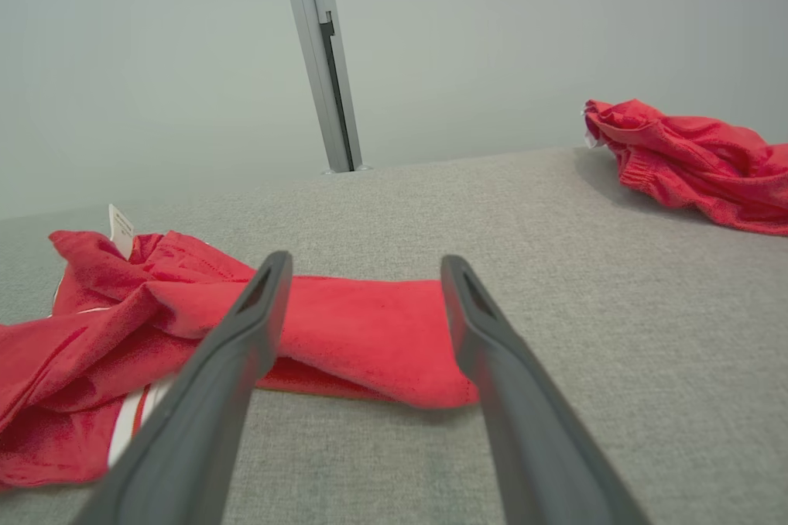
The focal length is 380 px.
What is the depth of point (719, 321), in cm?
18.6
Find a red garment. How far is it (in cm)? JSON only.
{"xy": [713, 167], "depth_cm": 24.1}
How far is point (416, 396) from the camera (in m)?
0.164
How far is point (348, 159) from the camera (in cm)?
71.5
